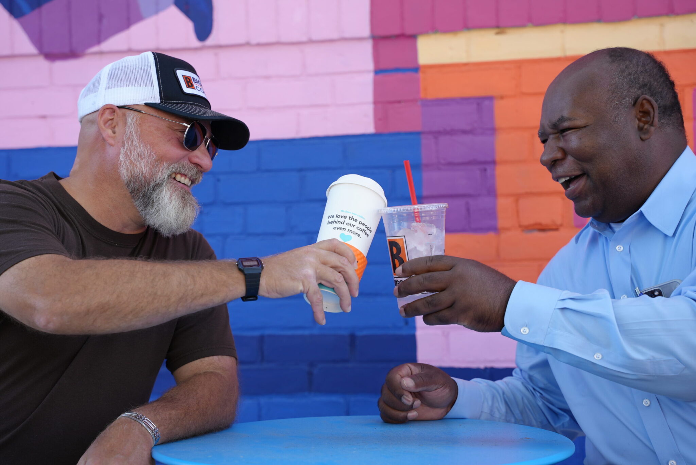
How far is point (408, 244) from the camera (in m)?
1.63
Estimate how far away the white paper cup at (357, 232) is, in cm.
170.4
